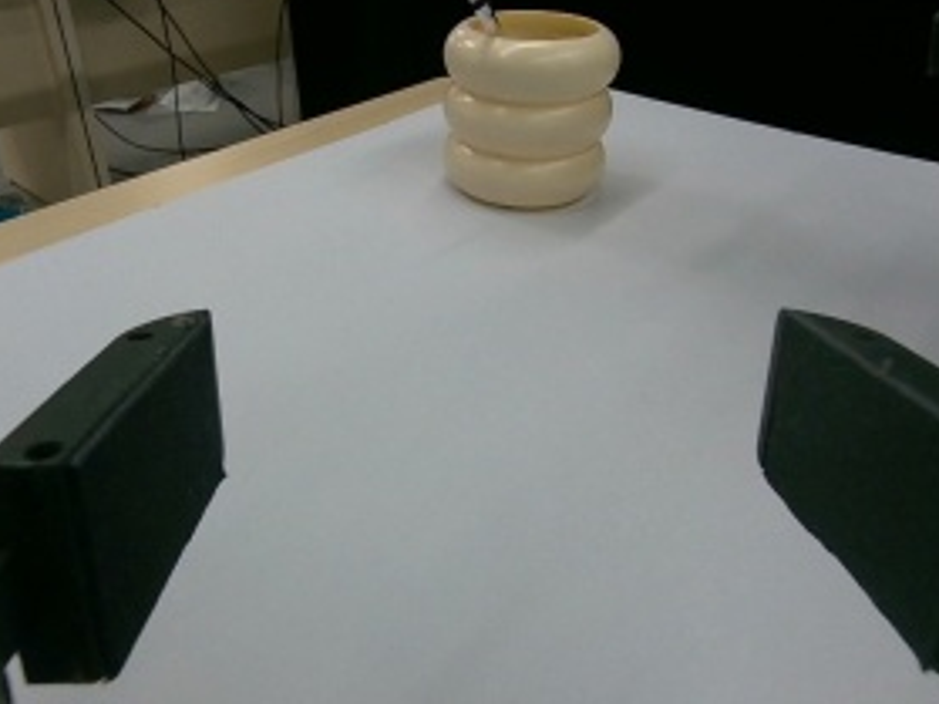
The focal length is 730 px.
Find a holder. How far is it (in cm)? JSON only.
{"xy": [530, 106], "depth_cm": 41.0}
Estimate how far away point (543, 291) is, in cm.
37.0
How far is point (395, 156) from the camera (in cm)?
51.8
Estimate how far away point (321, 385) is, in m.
0.304
